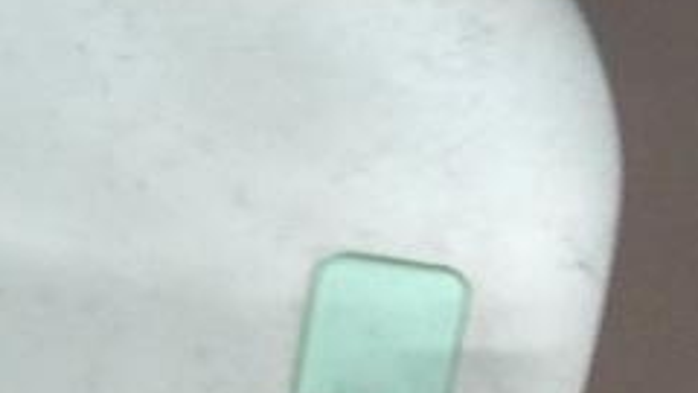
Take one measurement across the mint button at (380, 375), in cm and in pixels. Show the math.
Actual size ~ 2.7 cm
Opposite edges: (298, 360), (452, 389)
Size in the image = sqrt((452 - 298)**2 + (389 - 360)**2) = 157 px
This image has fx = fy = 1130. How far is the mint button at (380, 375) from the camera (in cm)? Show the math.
Distance from the camera = focal length * actual size / size in the image = 1130 * 2.7 / 157 = 19.4 cm
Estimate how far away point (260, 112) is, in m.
0.18
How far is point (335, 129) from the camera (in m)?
0.18
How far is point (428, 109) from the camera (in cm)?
17.8
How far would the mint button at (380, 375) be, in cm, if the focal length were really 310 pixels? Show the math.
Distance from the camera = focal length * actual size / size in the image = 310 * 2.7 / 157 = 5.3 cm
